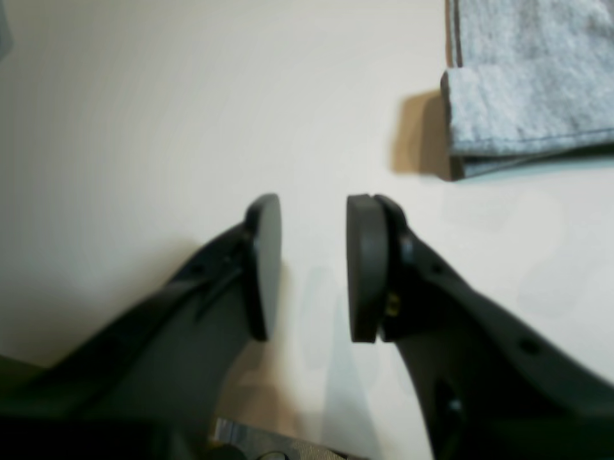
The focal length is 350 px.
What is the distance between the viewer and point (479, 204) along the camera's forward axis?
0.501ft

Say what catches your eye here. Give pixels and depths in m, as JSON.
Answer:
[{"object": "T-shirt", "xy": [582, 96], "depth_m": 0.127}]

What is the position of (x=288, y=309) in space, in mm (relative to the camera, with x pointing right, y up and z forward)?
(-9, -41, 179)

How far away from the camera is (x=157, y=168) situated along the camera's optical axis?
9.43 inches

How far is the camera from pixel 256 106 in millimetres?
218

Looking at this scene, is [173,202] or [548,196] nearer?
[548,196]

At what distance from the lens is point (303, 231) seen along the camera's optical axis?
7.30 inches

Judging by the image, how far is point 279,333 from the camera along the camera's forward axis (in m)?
0.177

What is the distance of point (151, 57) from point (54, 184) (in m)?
0.123

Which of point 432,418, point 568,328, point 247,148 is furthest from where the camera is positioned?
point 247,148

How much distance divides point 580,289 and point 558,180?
4.6 centimetres

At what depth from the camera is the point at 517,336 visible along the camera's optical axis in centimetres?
6.0

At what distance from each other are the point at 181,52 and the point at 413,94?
0.174 m

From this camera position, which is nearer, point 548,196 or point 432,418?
point 432,418

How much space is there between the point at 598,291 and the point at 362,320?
0.339 feet

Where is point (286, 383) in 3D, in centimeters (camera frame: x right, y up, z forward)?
(-1.0, -7.5, 17.0)

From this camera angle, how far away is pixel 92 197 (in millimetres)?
255

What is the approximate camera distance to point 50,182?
27.4 centimetres
